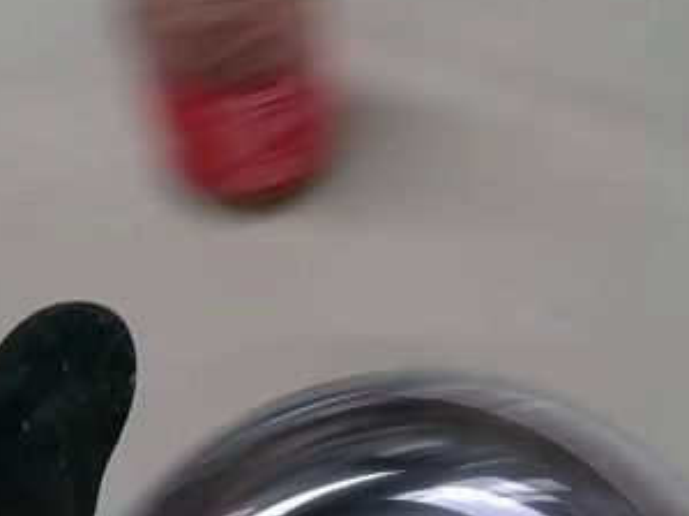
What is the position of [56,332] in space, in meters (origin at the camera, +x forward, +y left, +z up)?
(0.090, 0.029, -0.007)

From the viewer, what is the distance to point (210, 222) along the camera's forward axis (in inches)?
11.05

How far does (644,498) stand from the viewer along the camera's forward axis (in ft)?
0.68

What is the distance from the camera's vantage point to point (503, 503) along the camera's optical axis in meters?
0.21

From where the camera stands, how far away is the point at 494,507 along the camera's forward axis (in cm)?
21.2

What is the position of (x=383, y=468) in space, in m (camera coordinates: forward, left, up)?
(0.216, -0.010, -0.050)

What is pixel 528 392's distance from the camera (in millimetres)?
222

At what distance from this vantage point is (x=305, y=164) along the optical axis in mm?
281

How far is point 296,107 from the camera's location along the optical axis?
0.27m

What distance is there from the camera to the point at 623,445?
0.21 m

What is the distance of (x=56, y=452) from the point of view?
7.9 cm

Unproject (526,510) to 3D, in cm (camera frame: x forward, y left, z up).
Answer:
(21.1, -4.3, -5.9)
